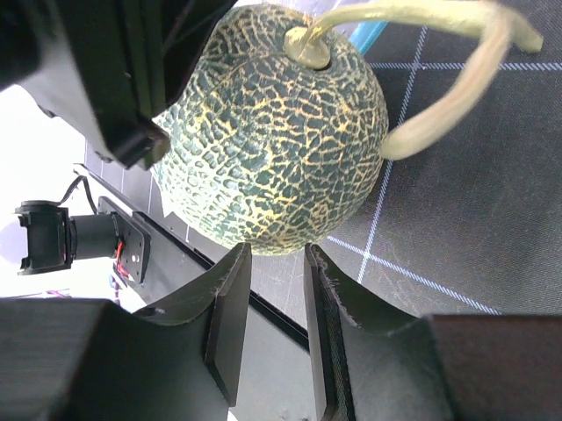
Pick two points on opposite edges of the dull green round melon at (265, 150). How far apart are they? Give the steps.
Actual size: about 10.7 cm
Endpoints: (208, 238), (341, 35)
Size in pixels = sqrt((341 - 208)^2 + (238 - 35)^2) = 243 px
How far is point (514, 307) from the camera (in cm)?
15.2
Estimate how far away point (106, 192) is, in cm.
54.2
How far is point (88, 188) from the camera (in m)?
0.602
